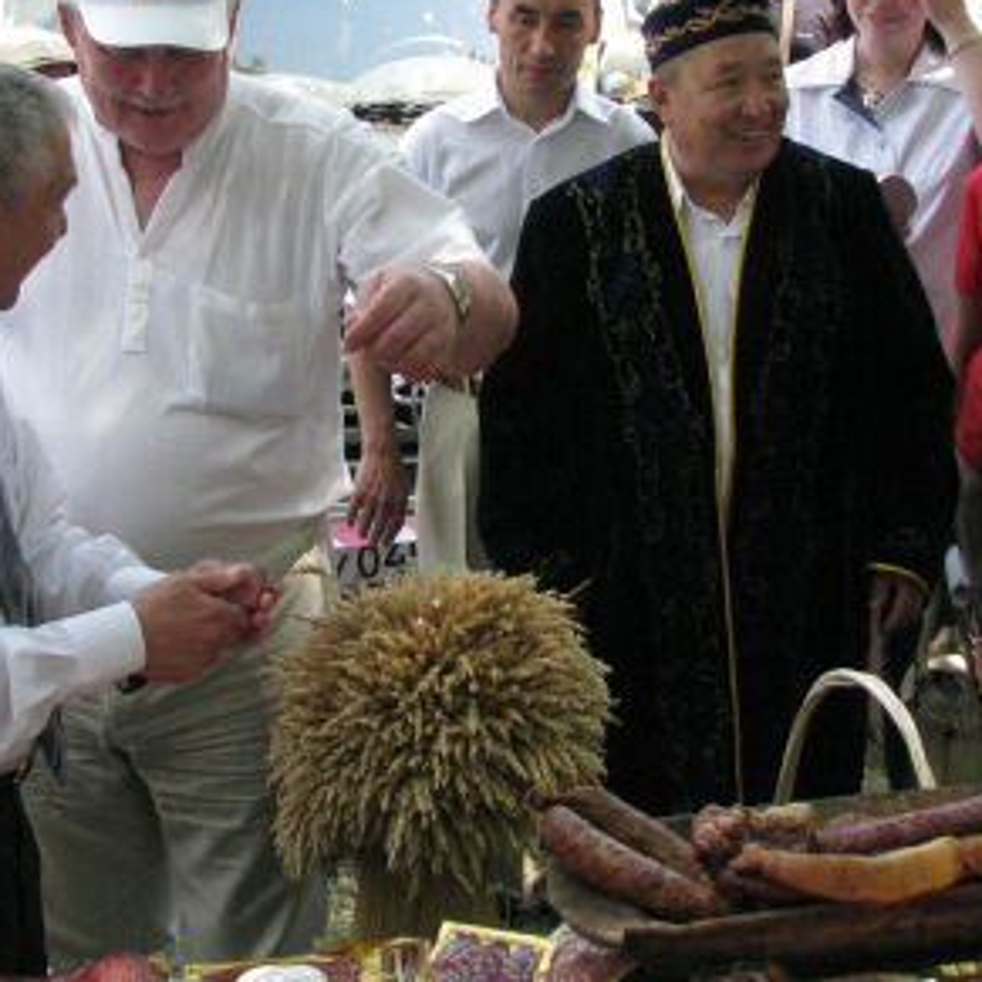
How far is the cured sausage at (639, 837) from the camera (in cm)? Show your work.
Opposite edges: (562, 793), (707, 873)
Actual size ≈ 22.5 cm
Apparent size = √((707 − 562)² + (873 − 793)²) = 166 px
Focal length ≈ 2220 px
Depth = focal length × actual size / apparent size = 2220 × 22.5 / 166 = 300.9 cm
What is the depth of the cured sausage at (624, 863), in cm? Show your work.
Opposite edges: (537, 820), (718, 913)
Actual size ≈ 26.7 cm
Apparent size = √((718 − 537)² + (913 − 820)²) = 203 px
Depth = focal length × actual size / apparent size = 2220 × 26.7 / 203 = 292.0 cm
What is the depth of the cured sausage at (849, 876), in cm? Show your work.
Opposite edges: (733, 873), (966, 865)
Actual size ≈ 30.3 cm
Apparent size = √((966 − 733)² + (873 − 865)²) = 233 px
Depth = focal length × actual size / apparent size = 2220 × 30.3 / 233 = 288.7 cm
